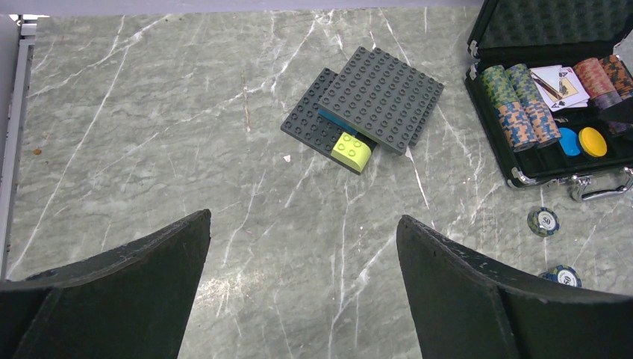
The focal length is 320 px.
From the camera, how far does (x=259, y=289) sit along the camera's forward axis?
377mm

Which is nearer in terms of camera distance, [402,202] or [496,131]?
[402,202]

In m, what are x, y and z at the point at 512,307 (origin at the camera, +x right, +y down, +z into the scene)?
(0.038, 0.024, 0.062)

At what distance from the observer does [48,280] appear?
7.1cm

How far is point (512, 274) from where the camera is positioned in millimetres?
81

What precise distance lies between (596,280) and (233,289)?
1.614 feet

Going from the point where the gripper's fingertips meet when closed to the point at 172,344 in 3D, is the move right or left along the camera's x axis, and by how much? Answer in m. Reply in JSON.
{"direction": "left", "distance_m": 0.044}

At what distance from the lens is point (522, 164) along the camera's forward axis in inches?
19.00

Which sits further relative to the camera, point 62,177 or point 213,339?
point 62,177

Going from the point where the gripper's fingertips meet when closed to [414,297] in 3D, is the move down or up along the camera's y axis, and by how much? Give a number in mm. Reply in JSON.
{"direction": "down", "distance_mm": 26}

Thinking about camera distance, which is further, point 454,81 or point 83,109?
point 454,81

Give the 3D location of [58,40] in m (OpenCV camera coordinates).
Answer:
(-0.370, -0.203, 0.458)

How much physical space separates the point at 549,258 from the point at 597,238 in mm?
92

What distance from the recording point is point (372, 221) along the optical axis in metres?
0.427

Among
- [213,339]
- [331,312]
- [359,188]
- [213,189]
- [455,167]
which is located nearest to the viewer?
[213,339]

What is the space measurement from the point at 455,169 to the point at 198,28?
44.8 centimetres

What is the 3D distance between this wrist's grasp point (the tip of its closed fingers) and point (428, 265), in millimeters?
62

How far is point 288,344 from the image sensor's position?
1.186 feet

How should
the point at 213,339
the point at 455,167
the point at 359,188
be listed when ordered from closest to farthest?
the point at 213,339 → the point at 359,188 → the point at 455,167

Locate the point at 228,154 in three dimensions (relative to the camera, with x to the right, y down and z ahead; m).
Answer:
(-0.116, -0.036, 0.432)

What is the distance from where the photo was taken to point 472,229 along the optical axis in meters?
0.443

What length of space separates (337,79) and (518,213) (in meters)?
0.323

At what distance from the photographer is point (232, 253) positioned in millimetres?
387

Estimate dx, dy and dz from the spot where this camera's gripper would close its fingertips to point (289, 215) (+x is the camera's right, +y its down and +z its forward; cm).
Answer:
(-2.8, 2.5, 26.5)

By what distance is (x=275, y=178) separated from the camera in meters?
0.429

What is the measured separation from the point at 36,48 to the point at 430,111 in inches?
22.55

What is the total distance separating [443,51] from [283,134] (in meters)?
0.328
